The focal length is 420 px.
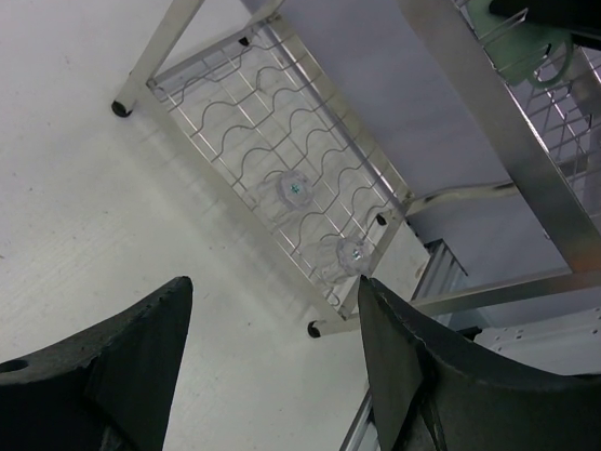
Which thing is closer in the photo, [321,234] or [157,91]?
[157,91]

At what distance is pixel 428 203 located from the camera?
0.677 m

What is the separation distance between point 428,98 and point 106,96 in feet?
1.587

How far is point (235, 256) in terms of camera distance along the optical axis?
1.781ft

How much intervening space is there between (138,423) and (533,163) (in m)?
0.301

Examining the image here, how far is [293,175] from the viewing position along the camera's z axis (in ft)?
1.587

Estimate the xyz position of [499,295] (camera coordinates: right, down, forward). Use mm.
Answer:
(186, 66, 392)

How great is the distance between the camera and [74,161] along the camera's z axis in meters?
0.449

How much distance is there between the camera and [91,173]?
45.7cm

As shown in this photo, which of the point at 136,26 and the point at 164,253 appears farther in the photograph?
the point at 136,26

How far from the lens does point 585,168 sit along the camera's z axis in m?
0.427

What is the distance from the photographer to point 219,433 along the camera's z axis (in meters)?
0.461

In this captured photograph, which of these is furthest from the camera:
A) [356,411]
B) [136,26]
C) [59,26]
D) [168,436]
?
[356,411]

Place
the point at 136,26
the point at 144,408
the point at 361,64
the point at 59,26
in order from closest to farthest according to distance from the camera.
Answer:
the point at 144,408, the point at 59,26, the point at 136,26, the point at 361,64

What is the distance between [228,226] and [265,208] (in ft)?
0.271

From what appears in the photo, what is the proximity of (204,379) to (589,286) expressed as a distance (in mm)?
386

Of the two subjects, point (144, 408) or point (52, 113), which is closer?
point (144, 408)

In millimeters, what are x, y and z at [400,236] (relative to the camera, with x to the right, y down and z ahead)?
(185, 20, 782)

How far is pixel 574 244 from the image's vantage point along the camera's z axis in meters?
0.321

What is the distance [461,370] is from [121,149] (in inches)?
19.43

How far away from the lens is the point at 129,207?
1.554ft

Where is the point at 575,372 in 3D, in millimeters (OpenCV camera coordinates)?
(287, 154, 437)

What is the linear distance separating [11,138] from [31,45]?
118mm
